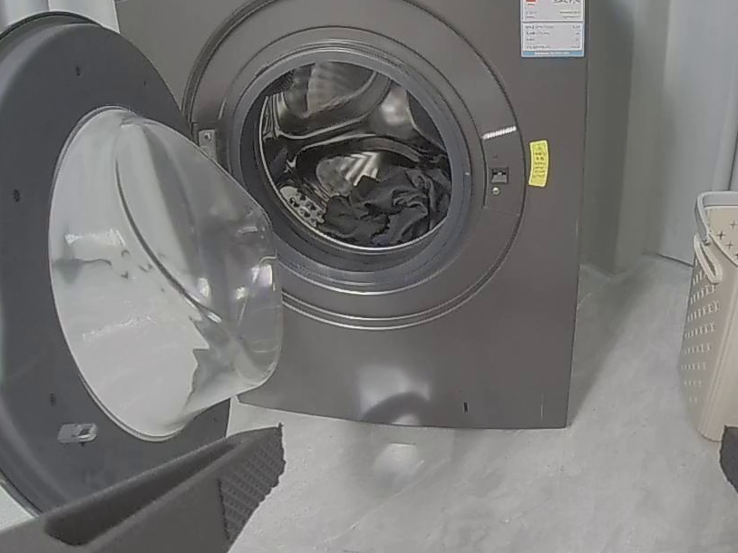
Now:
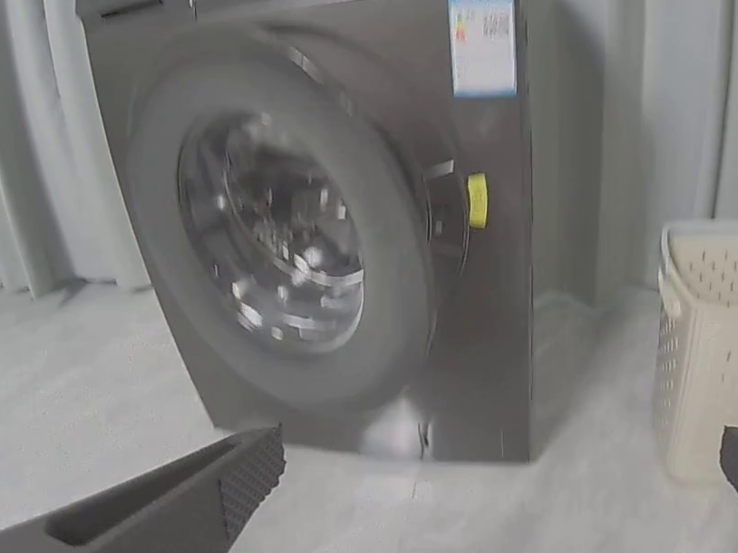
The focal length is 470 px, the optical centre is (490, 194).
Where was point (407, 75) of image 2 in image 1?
[472, 36]
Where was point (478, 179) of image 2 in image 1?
[540, 142]
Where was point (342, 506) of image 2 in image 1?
[381, 476]
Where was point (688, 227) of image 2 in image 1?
[720, 196]
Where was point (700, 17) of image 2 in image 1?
out of view
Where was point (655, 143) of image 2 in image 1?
[677, 116]
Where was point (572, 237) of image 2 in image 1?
[593, 207]
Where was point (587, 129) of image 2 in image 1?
[613, 100]
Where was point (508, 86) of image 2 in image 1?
[576, 50]
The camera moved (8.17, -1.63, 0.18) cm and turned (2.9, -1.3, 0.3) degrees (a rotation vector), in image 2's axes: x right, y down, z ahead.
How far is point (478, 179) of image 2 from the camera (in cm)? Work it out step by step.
Match in image 1: (540, 142)
Lens distortion: small
Without the rotation = (540, 142) rotated by (-2.9, 1.3, -0.3) degrees = (550, 166)
Disparity in x = 550 - 478 = 72 px
Pixels from centre = 550 - 490 = 60 px
Depth = (focal length × move right - pixels from centre × move ahead) / disparity = (470 × 8.17 - 60 × 0.18) / 72 = (3839.9 - 10.8) / 72 = 3829.1 / 72 = 53.2 cm
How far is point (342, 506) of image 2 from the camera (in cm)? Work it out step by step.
Match in image 1: (381, 476)
Lens distortion: too large to triangulate
Estimated depth ≈ 65.4 cm
